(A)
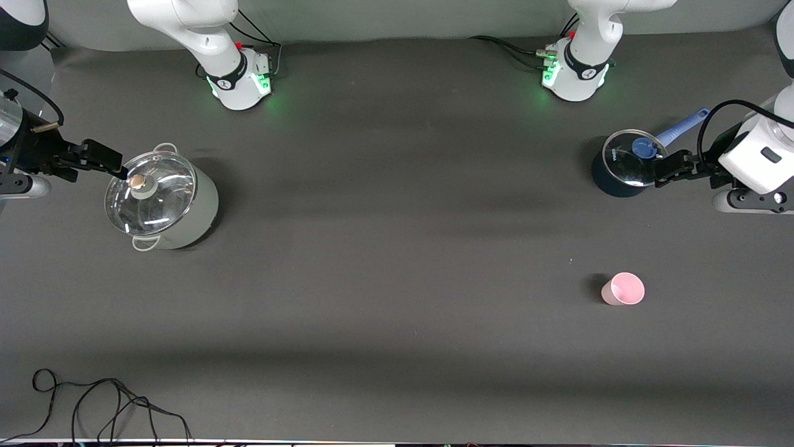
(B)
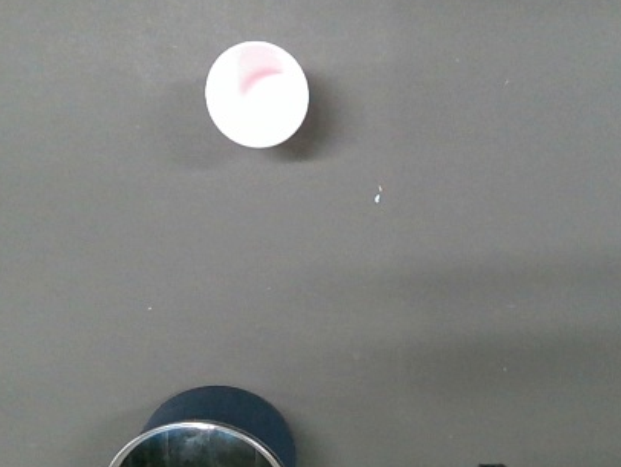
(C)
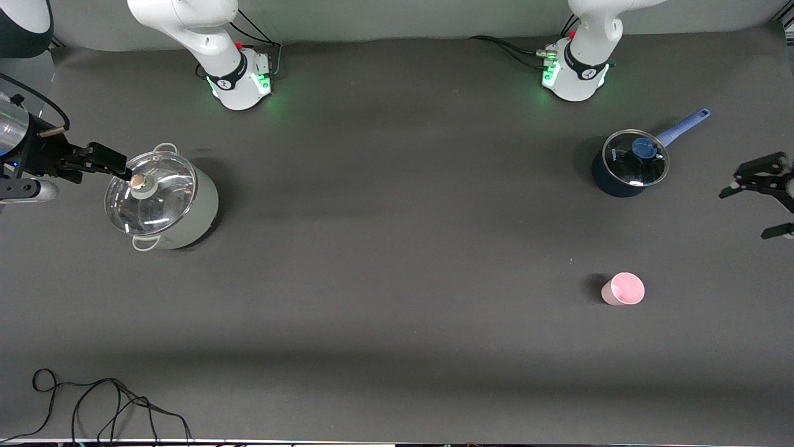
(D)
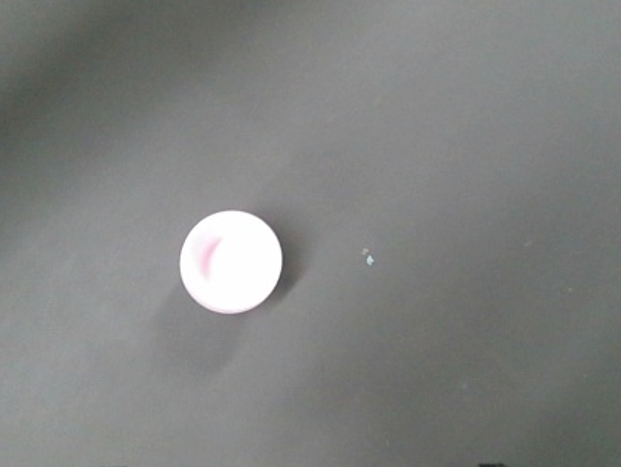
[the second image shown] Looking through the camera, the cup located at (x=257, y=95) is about 49.1 centimeters away.
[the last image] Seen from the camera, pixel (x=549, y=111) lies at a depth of 59.8 centimeters.
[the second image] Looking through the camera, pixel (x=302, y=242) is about 55.3 centimeters away.
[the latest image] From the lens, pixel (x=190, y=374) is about 52.7 centimeters away.
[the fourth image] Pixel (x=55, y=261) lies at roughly 52.1 centimeters from the camera.
